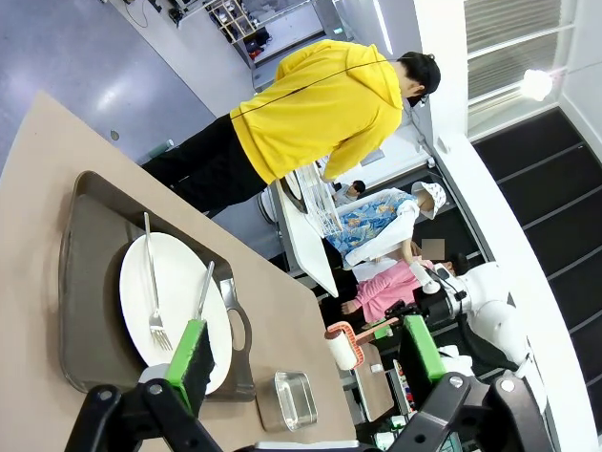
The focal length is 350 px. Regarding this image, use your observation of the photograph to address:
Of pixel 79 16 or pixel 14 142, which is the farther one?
pixel 79 16

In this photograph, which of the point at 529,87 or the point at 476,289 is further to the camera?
the point at 529,87

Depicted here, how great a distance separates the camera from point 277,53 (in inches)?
206.36

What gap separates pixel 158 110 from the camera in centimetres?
240.8

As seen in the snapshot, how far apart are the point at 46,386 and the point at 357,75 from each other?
1251 mm

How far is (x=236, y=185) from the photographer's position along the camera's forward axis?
4.451ft

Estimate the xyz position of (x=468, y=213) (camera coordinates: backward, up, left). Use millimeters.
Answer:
(-3672, 146, -1930)

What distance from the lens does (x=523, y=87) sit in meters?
3.37

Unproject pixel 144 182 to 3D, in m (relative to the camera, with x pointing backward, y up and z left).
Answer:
(-0.568, 0.078, 0.277)

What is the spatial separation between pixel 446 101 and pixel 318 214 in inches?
95.33

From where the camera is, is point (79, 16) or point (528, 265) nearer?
point (79, 16)

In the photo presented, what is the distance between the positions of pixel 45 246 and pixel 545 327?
3.94 metres

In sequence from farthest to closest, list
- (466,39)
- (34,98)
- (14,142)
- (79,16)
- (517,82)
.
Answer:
1. (517,82)
2. (466,39)
3. (79,16)
4. (34,98)
5. (14,142)

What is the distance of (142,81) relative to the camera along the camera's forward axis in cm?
230.6

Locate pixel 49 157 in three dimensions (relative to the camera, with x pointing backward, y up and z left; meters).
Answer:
(-0.367, 0.092, 0.333)

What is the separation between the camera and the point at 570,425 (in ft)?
7.74

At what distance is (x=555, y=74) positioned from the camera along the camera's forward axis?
3.10 m

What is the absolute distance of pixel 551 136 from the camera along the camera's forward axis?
3.42 metres

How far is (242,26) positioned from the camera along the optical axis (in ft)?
14.36

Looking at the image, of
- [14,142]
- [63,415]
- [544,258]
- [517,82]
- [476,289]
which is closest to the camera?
[63,415]

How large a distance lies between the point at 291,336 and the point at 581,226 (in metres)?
3.76

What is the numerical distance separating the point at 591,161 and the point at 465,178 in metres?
1.75

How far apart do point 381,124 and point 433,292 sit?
75.7cm
